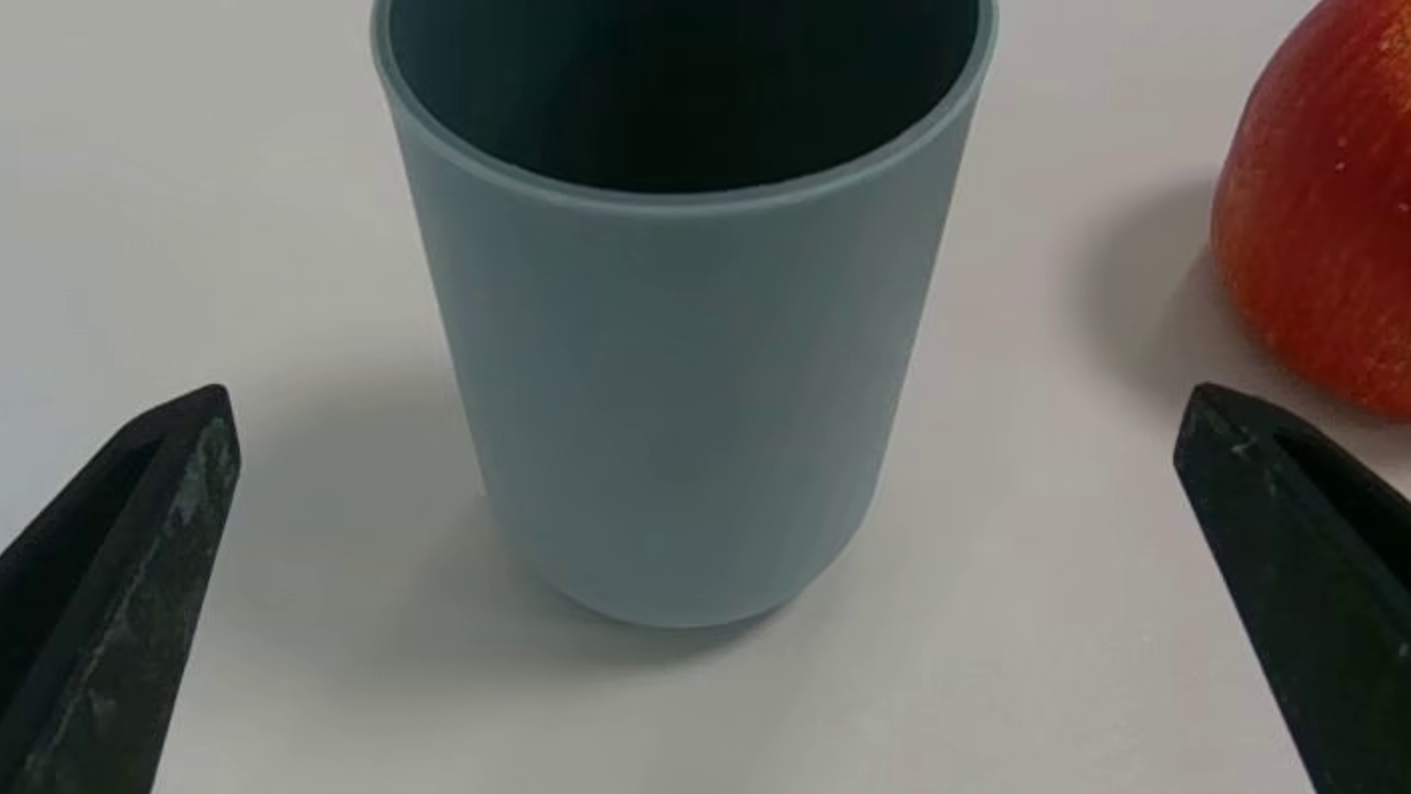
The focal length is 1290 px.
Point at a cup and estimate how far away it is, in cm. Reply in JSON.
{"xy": [692, 249], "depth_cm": 13.0}
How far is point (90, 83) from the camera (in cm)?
30.6
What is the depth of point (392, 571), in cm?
22.4
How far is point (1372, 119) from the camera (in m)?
0.195
